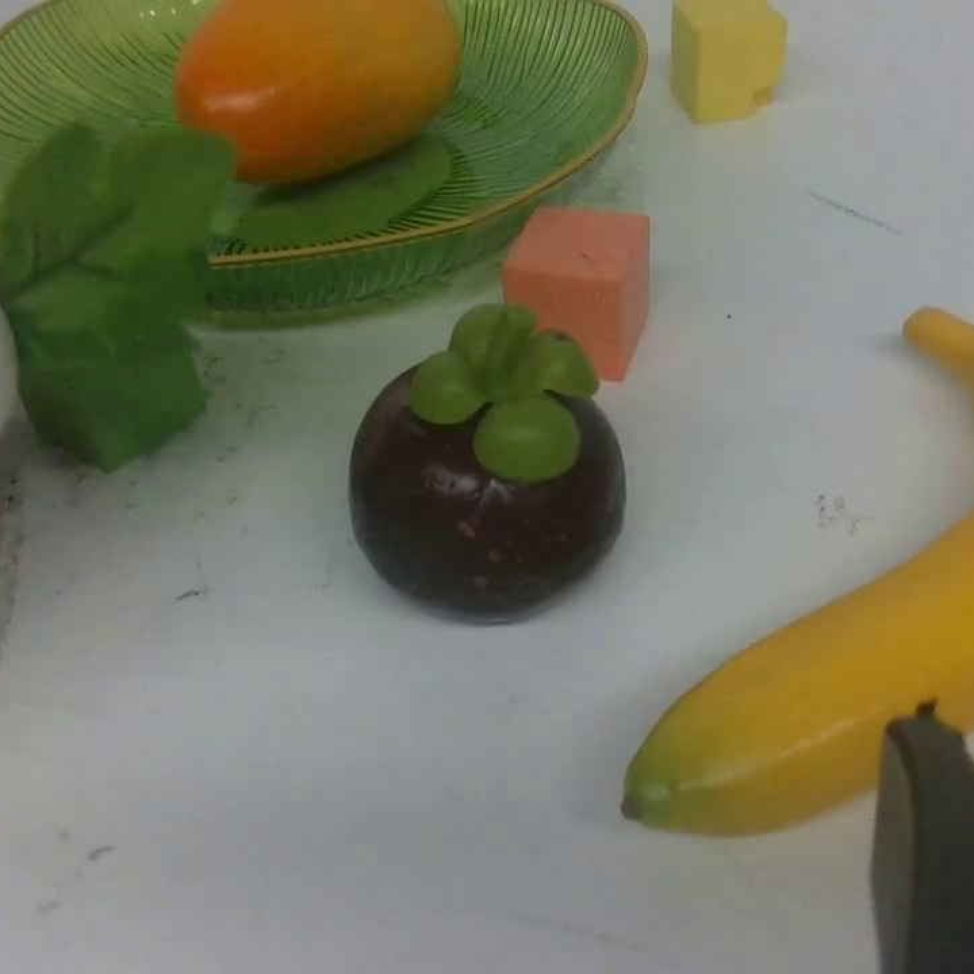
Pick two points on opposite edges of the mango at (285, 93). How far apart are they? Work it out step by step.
Actual size ≈ 10.3 cm
Edge pixels: (176, 93), (453, 93)
Apparent size = 453 - 176 = 277 px
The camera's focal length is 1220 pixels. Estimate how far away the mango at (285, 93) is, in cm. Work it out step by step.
Depth = focal length · actual size / apparent size = 1220 · 10.3 / 277 = 45.4 cm
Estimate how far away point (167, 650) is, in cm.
28.8
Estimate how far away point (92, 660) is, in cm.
28.7
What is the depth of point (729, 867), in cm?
24.2
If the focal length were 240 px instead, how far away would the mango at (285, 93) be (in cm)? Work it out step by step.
Depth = focal length · actual size / apparent size = 240 · 10.3 / 277 = 8.9 cm
